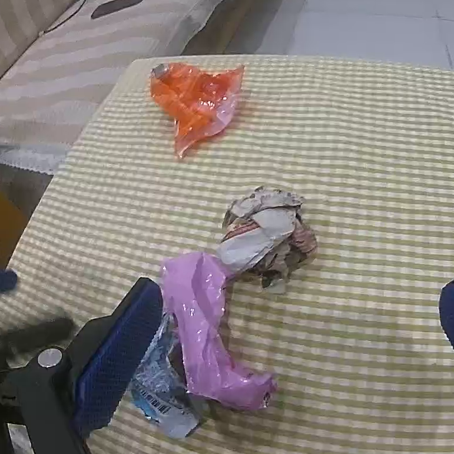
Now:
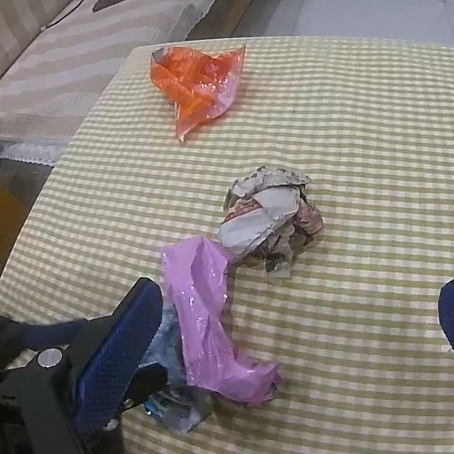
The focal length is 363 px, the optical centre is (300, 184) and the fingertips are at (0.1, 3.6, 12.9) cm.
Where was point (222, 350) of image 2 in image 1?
[220, 361]
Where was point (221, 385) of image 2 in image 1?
[220, 394]
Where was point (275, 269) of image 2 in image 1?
[271, 285]
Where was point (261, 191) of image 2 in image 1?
[259, 211]
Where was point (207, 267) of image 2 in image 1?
[206, 280]
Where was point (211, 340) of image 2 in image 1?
[211, 351]
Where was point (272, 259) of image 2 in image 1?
[268, 275]
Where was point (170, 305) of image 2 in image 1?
[169, 313]
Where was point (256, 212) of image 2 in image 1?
[254, 232]
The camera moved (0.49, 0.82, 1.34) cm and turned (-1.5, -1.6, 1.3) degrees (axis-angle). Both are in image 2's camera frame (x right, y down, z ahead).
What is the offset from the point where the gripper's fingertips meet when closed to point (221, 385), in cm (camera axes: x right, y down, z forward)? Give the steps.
Same point in image 1: (220, 394)
Lens distortion: noticeable, but triangulation still works here
Without the rotation = (220, 394) rotated by (1.5, 1.6, -1.3) degrees = (236, 382)
Parallax in x = 236 - 221 = 15 px
Pixels from centre = 236 - 300 = -64 px
Depth = (focal length × move right - pixels from centre × move ahead) / parallax = (363 × 0.49 - (-64) × 1.34) / 15 = (177.87 - (-85.76)) / 15 = 263.63 / 15 = 17.6 cm
Right of the camera ≈ -4.4 cm
Down from the camera ≈ 11.2 cm
From the fingertips = (right, down, depth) - fingertips = (-4.4, 11.2, 17.6) - (0.1, 3.6, 12.9) = (-4.5, 7.6, 4.7) cm
Would the fingertips close on that exact spot? no
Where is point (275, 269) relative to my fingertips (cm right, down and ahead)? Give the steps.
Same point in image 1: (271, 285)
Lens distortion: small
Without the rotation = (271, 285) rotated by (1.5, 1.6, -1.3) degrees = (284, 275)
Parallax in x = 284 - 275 = 9 px, too small to triangulate
Depth ≈ 24.9 cm
Right of the camera = (x - centre x) × depth / focal length = (275 - 300) × 24.9 / 363 = -1.7 cm
Down from the camera = (y - centre y) × depth / focal length = (269 - 184) × 24.9 / 363 = 5.8 cm
From the fingertips = (right, down, depth) - fingertips = (-1.7, 5.8, 24.9) - (0.1, 3.6, 12.9) = (-1.8, 2.2, 12.0) cm
Would the fingertips close on that exact spot? no
